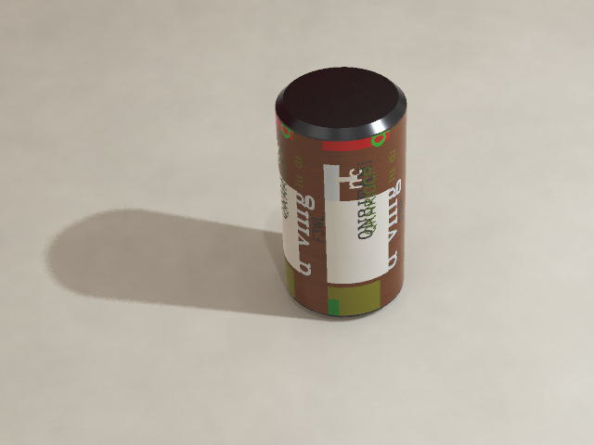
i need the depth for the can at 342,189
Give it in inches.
23.8
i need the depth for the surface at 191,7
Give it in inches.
37.5
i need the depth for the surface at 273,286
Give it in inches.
27.0
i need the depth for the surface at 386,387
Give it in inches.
24.4
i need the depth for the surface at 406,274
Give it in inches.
27.1
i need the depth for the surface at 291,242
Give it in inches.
25.3
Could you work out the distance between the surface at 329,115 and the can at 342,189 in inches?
1.5
